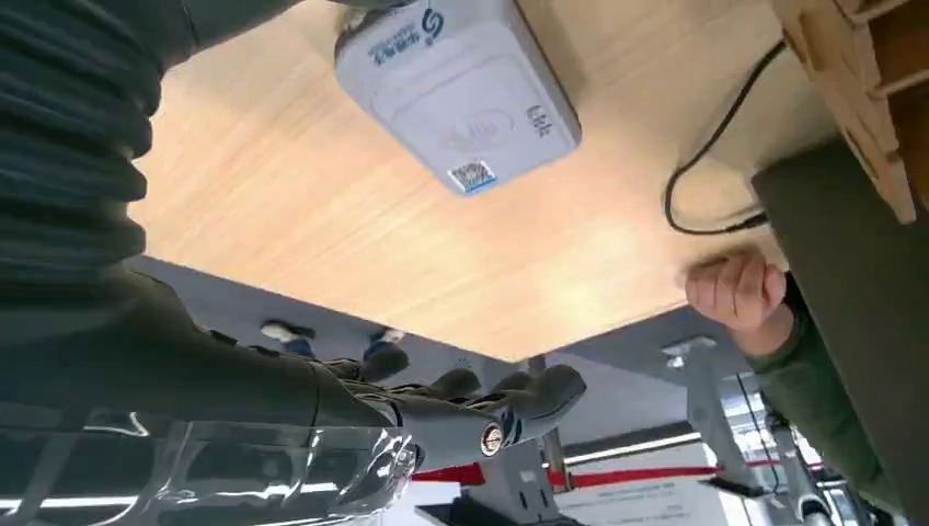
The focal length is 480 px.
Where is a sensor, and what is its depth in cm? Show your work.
Position in the image: (460, 92)
Edge pixels: (384, 128), (537, 45)
Size in pixels = sqrt((537 - 384)^2 + (128 - 45)^2) = 174 px
Physical size: about 8.4 cm
Distance = focal length * physical size / size in pixels = 480 * 8.4 / 174 = 23.2 cm
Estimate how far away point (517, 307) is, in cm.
54.6
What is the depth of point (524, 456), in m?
1.460
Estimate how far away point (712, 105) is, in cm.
29.2
